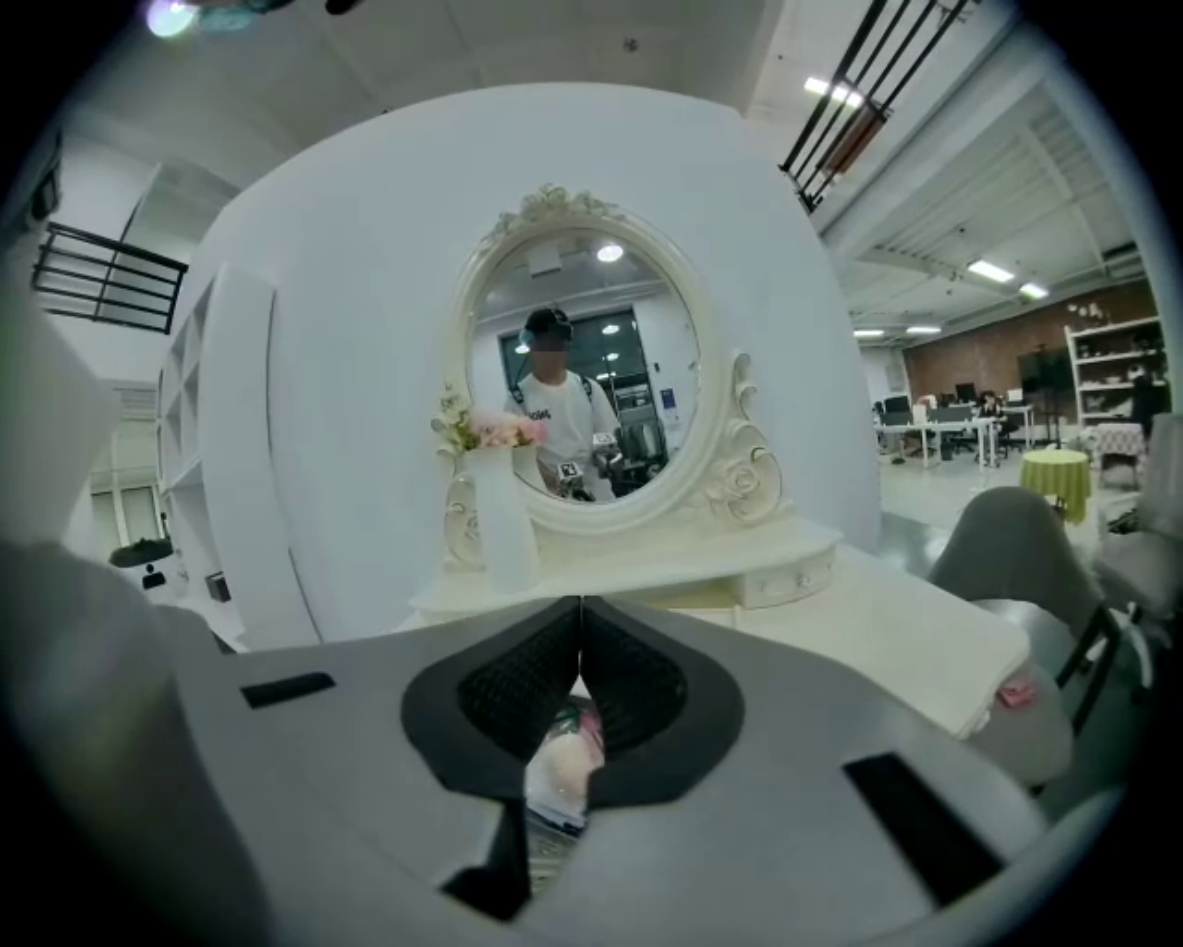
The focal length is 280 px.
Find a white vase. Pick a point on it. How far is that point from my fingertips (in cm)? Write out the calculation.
Where the fingertips would meet: at (571, 597), depth ~ 10.7 cm
White vase: at (503, 520), depth ~ 42.5 cm
Forward = object depth - fingertip depth = 42.5 - 10.7 = 31.8 cm
Right of the fingertips ~ -12.8 cm
Down from the fingertips ~ 3.3 cm
Straight-line distance = sqrt(forward**2 + right**2 + down**2) = sqrt(31.8**2 + (-12.8)**2 + 3.3**2) = 34.4 cm
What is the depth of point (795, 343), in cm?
44.6
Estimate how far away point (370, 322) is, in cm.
50.8
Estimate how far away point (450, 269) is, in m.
0.48
